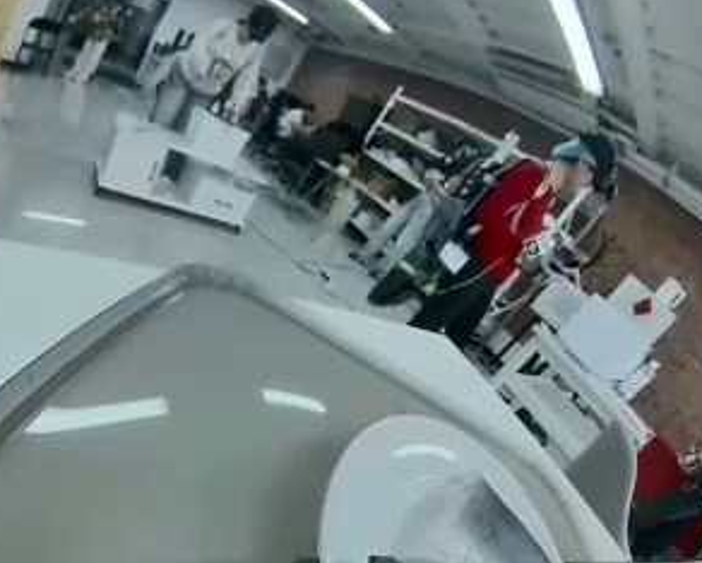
depth of pixel (171,403)
=> 131 millimeters
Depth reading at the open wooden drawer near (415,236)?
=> Not in view
Where in the image do you see a round white plate, and how far from the camera (in mm)?
=> (409,482), 133 millimeters
Camera distance of pixel (482,465)?
=> 154 millimeters
